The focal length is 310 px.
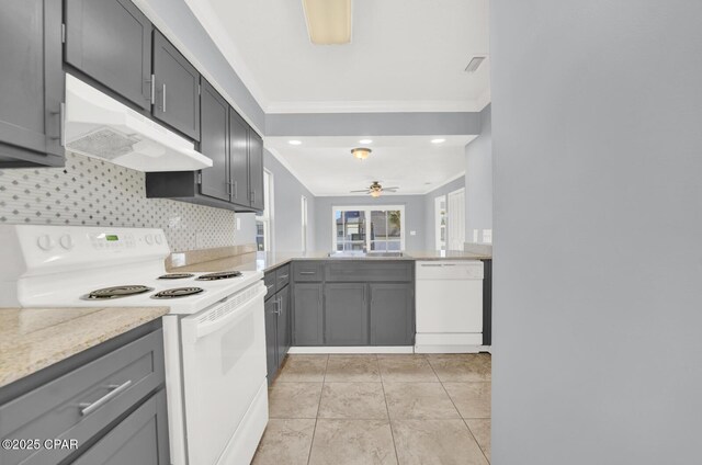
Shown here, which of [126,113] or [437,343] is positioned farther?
[437,343]

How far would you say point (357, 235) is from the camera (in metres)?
10.3

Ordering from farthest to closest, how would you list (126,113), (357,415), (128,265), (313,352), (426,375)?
(313,352)
(426,375)
(357,415)
(128,265)
(126,113)

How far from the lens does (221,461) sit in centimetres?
124

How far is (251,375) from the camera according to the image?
1.58 m

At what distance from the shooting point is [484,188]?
324 centimetres

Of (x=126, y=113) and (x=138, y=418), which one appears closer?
(x=138, y=418)

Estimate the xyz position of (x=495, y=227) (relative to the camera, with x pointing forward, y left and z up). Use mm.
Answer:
(1141, -528, 18)

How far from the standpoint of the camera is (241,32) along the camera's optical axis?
208 centimetres

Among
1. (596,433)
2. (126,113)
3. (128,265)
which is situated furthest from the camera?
(128,265)

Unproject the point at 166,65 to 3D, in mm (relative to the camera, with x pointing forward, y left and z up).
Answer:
(1551, 920, 833)

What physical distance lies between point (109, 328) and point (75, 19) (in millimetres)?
1028

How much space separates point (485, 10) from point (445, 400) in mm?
2537

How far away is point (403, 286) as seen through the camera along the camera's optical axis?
115 inches

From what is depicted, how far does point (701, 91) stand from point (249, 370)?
1743 millimetres

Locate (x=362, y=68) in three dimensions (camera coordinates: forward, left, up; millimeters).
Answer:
(2516, -93, 1324)

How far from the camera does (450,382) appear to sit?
7.98ft

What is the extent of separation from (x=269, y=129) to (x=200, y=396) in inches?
107

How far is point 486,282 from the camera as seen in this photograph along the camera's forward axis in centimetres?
297

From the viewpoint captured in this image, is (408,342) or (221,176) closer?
(221,176)

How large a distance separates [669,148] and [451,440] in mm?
1814

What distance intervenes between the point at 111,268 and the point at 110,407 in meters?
0.86

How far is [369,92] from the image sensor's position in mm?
2980
